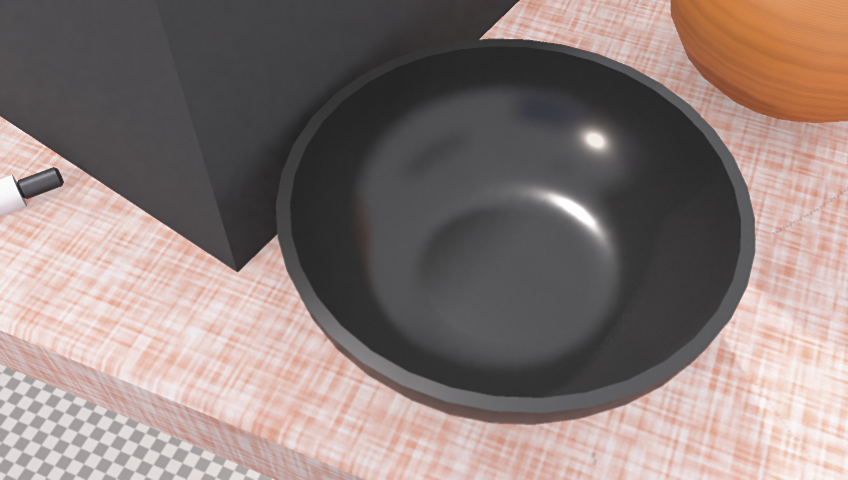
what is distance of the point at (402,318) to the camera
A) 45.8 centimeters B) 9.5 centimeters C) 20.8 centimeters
C
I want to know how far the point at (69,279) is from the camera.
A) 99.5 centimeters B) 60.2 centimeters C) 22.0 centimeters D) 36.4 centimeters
C
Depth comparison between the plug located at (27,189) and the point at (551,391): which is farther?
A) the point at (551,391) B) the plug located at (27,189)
B
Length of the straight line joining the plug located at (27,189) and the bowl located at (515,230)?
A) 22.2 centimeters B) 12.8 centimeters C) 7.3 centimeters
B
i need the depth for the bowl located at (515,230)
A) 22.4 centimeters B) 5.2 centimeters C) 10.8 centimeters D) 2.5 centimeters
A
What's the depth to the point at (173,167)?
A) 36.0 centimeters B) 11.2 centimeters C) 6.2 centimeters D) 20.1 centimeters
D
